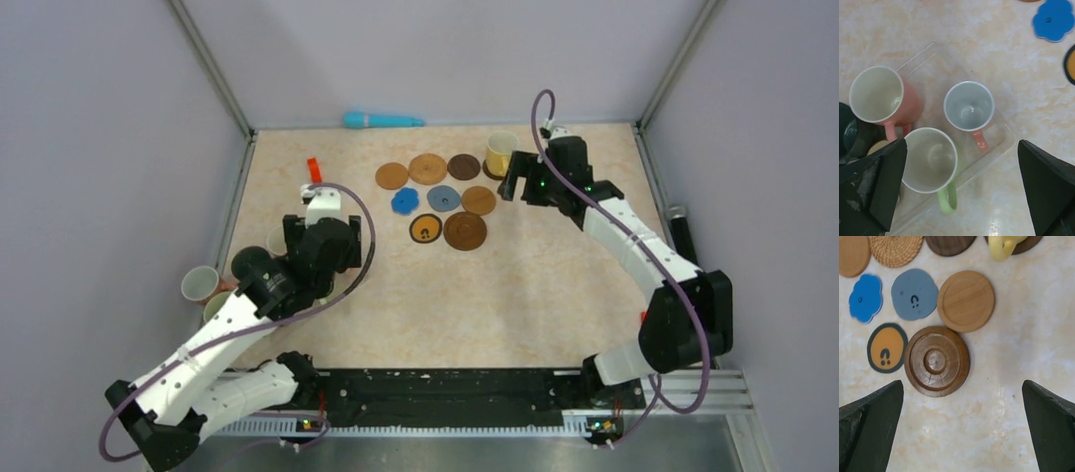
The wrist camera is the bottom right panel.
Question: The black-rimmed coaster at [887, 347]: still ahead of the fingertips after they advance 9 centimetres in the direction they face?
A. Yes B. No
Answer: A

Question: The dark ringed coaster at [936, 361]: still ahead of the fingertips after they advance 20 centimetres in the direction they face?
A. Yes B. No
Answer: B

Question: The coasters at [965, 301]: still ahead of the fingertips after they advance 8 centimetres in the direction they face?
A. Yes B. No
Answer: A

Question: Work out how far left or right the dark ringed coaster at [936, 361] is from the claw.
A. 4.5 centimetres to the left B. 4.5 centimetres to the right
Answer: A

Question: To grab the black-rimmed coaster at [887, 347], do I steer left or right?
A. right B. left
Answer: B

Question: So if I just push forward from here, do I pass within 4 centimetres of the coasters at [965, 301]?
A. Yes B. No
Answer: B

